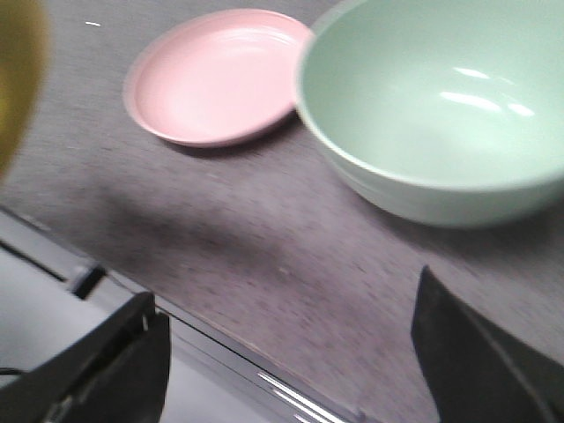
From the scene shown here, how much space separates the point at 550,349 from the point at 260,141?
0.26 m

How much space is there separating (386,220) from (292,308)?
95 millimetres

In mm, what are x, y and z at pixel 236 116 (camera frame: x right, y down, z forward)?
(-41, -81, 414)

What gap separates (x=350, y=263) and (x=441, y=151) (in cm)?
11.7

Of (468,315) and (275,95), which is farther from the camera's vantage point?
(275,95)

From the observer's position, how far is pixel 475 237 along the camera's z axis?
0.984 feet

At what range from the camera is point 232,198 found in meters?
0.36

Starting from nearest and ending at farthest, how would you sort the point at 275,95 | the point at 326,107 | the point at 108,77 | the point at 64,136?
the point at 326,107
the point at 275,95
the point at 64,136
the point at 108,77

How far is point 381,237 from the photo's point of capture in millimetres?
314

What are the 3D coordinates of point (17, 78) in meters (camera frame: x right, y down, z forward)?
(-0.125, -0.058, 0.208)

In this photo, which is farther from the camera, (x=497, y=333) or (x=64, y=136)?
(x=64, y=136)

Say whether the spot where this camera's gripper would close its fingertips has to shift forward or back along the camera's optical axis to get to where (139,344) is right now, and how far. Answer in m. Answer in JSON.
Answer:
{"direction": "back", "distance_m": 0.020}

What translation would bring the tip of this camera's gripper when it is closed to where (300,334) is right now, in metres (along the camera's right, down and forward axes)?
(0.011, 0.055, 0.169)

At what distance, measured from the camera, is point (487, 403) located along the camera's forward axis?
0.08 m

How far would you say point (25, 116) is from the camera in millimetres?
220

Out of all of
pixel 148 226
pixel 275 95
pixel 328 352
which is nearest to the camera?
pixel 328 352

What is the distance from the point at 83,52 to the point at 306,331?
17.88 inches

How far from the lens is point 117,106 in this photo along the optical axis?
465 mm

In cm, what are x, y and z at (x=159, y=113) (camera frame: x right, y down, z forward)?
(-11.8, -8.7, 43.1)

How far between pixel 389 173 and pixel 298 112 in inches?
7.68

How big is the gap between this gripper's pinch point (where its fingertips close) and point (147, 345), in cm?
3.7

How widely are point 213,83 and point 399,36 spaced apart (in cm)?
19.4

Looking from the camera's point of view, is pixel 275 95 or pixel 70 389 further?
pixel 275 95

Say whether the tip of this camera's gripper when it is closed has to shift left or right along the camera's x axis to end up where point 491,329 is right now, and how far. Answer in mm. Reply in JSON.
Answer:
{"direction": "right", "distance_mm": 40}

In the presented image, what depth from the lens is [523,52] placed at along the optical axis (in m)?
0.33

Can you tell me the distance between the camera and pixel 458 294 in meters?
0.28

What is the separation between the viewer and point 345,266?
0.31 meters
